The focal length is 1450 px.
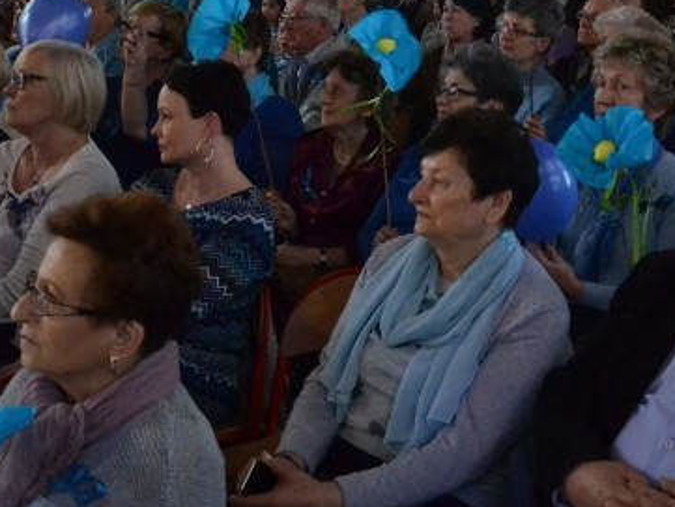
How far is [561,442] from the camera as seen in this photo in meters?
2.19

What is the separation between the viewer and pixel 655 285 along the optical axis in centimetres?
224

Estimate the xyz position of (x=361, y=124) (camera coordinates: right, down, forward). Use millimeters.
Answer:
(66, -348, 3916)

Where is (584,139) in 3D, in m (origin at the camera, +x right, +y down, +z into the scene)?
(0.49, -0.23, 2.88)

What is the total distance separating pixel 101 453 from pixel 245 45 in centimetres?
286

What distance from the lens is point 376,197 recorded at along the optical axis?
3781 mm

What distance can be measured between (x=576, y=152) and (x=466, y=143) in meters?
0.47

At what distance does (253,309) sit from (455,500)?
698 mm

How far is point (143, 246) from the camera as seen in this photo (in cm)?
199

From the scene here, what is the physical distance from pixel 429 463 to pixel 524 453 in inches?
6.3

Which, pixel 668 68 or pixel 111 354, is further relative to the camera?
pixel 668 68

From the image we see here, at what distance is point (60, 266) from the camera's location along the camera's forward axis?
6.46ft

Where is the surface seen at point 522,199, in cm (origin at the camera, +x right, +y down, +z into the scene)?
(32, -9, 253)

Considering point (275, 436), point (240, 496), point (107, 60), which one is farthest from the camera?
point (107, 60)

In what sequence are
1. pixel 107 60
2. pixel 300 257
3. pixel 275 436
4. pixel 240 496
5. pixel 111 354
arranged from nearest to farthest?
1. pixel 111 354
2. pixel 240 496
3. pixel 275 436
4. pixel 300 257
5. pixel 107 60

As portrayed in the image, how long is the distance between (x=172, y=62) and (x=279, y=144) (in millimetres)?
773

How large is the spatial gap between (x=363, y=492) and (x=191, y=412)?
1.46ft

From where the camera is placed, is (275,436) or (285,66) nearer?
(275,436)

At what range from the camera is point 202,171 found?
314 centimetres

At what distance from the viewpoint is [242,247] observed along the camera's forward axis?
114 inches

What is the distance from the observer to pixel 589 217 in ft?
10.6

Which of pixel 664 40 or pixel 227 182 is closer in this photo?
pixel 227 182

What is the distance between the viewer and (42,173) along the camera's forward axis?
329cm
